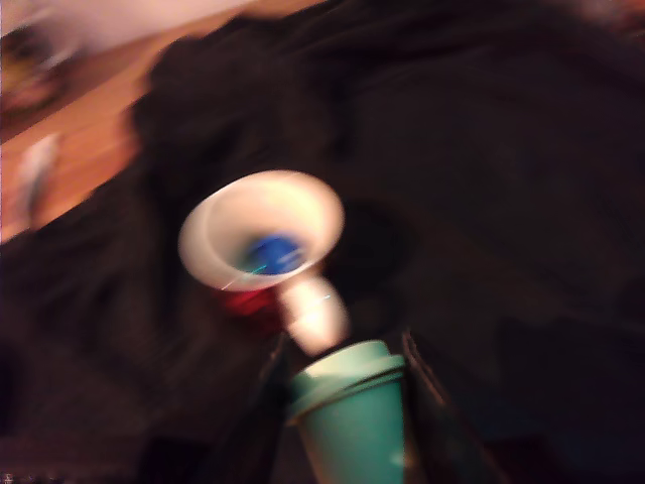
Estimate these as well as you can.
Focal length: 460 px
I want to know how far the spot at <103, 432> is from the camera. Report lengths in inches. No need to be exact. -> about 10 in
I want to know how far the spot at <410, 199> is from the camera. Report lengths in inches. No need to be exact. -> about 14 in
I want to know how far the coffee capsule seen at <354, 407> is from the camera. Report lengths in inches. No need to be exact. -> about 4 in
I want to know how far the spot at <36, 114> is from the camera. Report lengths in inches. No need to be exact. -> about 18 in
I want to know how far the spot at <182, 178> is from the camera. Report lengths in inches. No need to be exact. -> about 15 in
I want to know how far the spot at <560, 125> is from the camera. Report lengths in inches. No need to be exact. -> about 16 in
